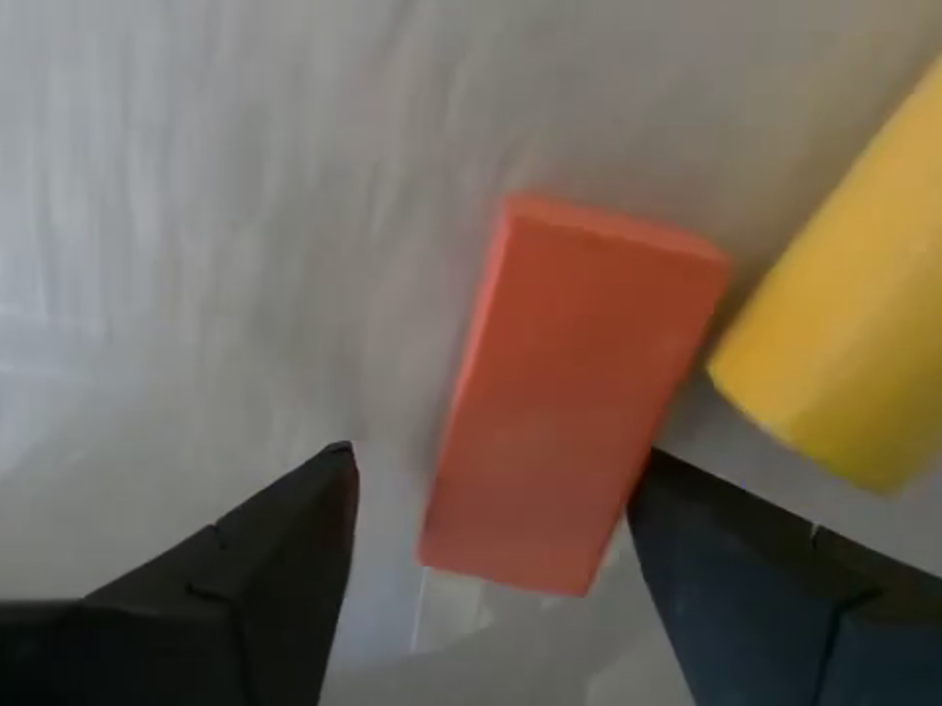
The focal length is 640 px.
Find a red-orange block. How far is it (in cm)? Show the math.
Location: (569, 417)
Edges: (459, 373), (657, 425)
Apparent size = √((657 − 459)² + (425 − 373)²) = 205 px
Real size ≈ 2.8 cm
Distance from the camera = focal length × real size ÷ apparent size = 640 × 2.8 ÷ 205 = 8.7 cm
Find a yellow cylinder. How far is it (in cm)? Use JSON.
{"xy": [903, 295], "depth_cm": 7.0}
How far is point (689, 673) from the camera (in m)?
0.09
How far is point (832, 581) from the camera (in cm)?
6.2
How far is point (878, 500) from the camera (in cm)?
11.7
